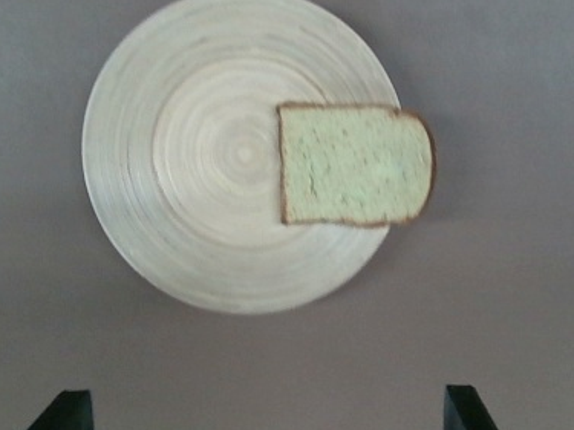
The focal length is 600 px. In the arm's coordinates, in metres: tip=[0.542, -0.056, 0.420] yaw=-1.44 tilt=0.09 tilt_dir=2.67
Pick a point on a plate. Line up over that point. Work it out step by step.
Plate: pixel (184, 153)
Where the gripper would land: (320, 173)
Gap right in the image ~ -0.133 m
Gap up in the image ~ 0.015 m
Image right, in the arm's axes = (cos(yaw), sin(yaw)) = (cos(-1.44), sin(-1.44)) = (0.130, -0.991)
Image up, in the arm's axes = (-sin(yaw), cos(yaw)) = (0.991, 0.130)
Move = gap right * image right + gap up * image up = -0.133 * (0.130, -0.991) + 0.015 * (0.991, 0.130) = (-0.002, 0.134) m
New position = tip + move = (0.542, -0.056) + (-0.002, 0.134) = (0.540, 0.078) m
Distance to move = sqrt((-0.002)**2 + 0.134**2) = 0.134 m
Lined up before moving (within 0.02 m)? 0.134 >= 0.02, so no
